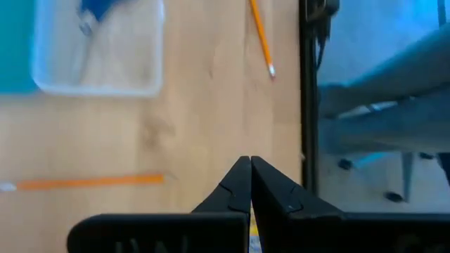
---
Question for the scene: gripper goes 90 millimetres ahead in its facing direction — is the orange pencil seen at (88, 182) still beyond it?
Yes.

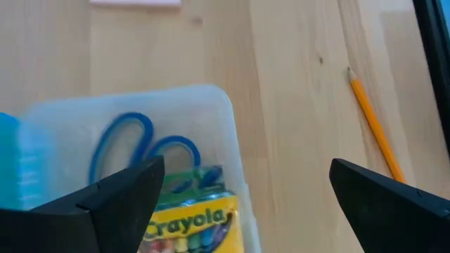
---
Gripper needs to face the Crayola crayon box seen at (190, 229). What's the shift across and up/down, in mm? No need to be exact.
Left 32 millimetres, down 47 millimetres.

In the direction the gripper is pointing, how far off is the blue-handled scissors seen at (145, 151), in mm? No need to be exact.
61 millimetres.

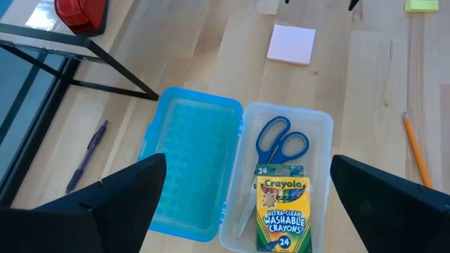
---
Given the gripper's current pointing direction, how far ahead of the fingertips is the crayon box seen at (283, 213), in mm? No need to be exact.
148 millimetres.

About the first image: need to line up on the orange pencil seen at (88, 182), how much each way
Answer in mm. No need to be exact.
Left 177 millimetres, down 98 millimetres.

